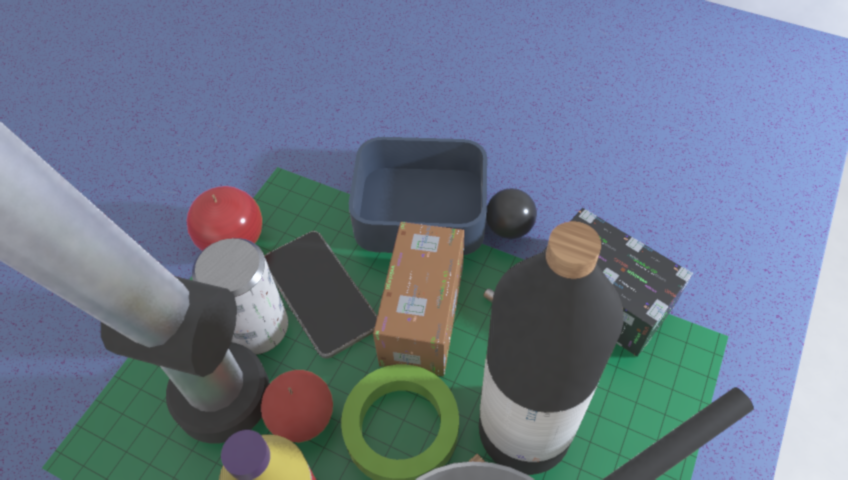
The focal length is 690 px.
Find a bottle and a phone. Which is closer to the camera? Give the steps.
Bottle: at (547, 350), depth ~ 44.0 cm
Phone: at (321, 294), depth ~ 74.0 cm
Depths: 44.0 < 74.0
Closer: bottle
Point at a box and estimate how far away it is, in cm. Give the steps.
Location: (420, 297)
Opposite edges: (407, 364), (430, 226)
Size in pixels = sqrt((430 - 407)**2 + (364 - 226)**2) = 140 px
Physical size ~ 14.0 cm
Distance from the camera = focal length * physical size / size in pixels = 690 * 14.0 / 140 = 69.0 cm
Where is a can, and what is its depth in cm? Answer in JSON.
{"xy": [249, 289], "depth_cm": 61.8}
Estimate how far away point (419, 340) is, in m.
0.636
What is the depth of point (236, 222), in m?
0.731
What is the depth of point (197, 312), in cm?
51.8
